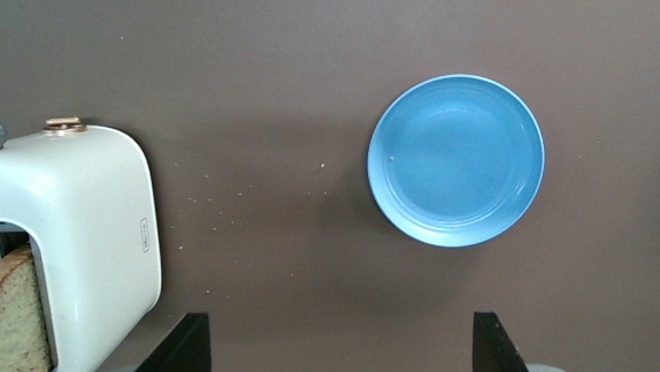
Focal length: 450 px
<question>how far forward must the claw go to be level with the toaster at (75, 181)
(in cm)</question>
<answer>About 21.6 cm</answer>
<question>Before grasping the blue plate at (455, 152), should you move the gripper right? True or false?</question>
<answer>True</answer>
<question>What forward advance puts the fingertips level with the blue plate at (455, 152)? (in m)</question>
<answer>About 0.355 m</answer>
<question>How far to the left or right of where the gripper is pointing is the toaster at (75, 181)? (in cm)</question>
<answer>24.4 cm left</answer>
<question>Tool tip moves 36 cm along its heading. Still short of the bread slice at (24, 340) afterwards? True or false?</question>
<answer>False</answer>
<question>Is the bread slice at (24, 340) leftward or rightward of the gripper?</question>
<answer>Left</answer>
